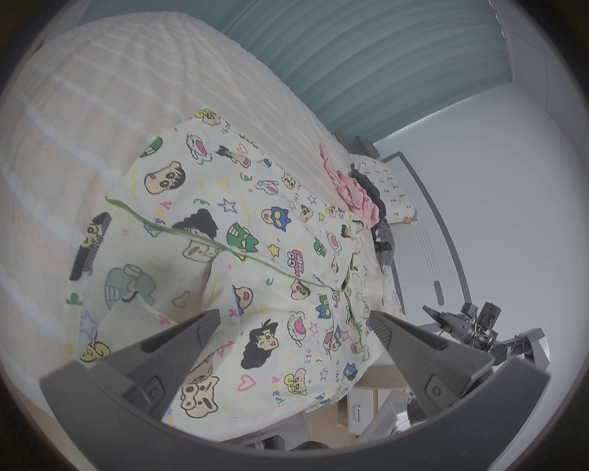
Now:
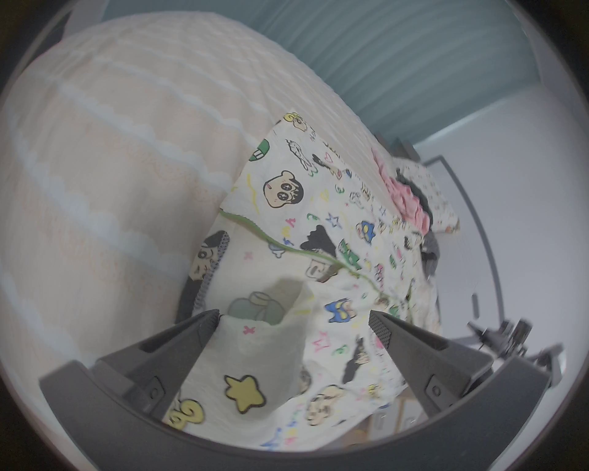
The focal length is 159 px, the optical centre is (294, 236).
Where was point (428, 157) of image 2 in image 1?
[387, 154]
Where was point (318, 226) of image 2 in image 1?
[201, 210]
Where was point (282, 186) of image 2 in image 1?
[167, 175]
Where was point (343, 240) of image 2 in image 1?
[237, 224]
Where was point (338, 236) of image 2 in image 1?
[228, 220]
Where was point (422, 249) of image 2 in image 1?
[376, 240]
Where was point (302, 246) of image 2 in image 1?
[174, 225]
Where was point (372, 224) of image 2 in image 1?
[285, 210]
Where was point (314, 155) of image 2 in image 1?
[222, 147]
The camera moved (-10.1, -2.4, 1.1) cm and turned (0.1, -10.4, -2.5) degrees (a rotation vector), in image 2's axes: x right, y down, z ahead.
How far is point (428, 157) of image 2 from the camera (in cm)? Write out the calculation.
Same point in image 1: (387, 154)
Lens distortion: too large to triangulate
Estimated depth ≈ 115.8 cm
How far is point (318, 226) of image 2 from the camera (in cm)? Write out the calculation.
Same point in image 1: (201, 210)
Lens distortion: too large to triangulate
Estimated depth ≈ 17.4 cm
